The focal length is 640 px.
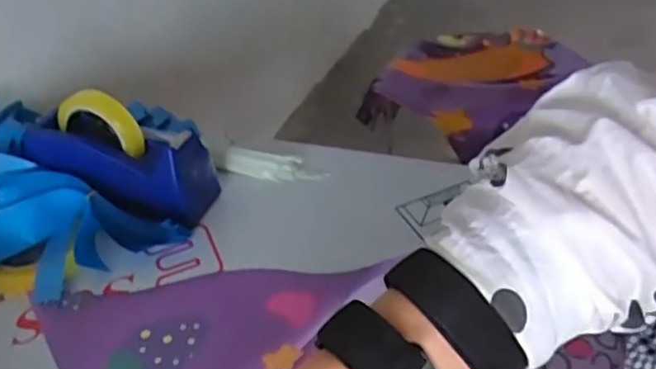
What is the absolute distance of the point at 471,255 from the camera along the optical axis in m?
0.264

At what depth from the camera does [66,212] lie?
2.242 feet

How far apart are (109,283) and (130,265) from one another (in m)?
0.027

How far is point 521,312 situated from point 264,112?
1.506 metres

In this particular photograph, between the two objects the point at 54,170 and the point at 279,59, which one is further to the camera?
the point at 279,59

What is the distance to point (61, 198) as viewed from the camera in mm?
691

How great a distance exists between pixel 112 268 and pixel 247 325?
0.177 metres

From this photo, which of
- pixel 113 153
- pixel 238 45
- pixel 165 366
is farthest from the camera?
pixel 238 45

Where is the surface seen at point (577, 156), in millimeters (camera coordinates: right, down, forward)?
(106, -12, 269)

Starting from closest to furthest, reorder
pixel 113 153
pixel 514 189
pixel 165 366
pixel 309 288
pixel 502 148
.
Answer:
1. pixel 514 189
2. pixel 502 148
3. pixel 165 366
4. pixel 309 288
5. pixel 113 153

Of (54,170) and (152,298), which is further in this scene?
(54,170)

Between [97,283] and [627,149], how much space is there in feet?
1.775

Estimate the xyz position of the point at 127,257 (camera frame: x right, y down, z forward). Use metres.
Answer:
(-0.209, 0.077, 0.666)

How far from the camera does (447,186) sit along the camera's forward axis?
72.9 centimetres

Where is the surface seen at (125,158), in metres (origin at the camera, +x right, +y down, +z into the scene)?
(-0.219, -0.029, 0.692)

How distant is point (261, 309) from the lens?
59.7cm

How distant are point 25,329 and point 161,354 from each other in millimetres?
145

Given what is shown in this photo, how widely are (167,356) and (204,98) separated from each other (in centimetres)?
121.6

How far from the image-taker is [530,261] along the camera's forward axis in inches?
10.25

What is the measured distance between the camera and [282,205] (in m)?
0.801

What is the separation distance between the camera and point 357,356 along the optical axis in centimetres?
25.1

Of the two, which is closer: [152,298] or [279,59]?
[152,298]

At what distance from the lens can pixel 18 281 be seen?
25.47 inches
